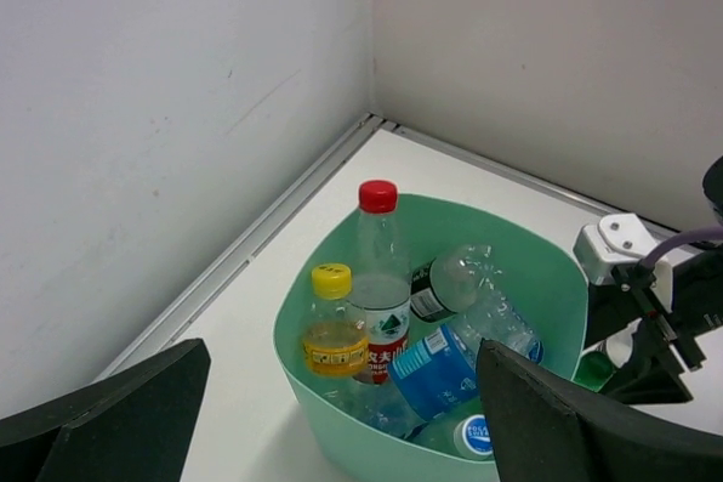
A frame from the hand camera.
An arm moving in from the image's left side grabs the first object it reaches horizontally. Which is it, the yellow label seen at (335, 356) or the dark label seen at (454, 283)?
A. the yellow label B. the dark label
A. the yellow label
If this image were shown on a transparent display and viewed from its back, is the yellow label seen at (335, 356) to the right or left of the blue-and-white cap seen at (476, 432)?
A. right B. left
A. right
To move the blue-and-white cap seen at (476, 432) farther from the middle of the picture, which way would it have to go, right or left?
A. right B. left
A. right
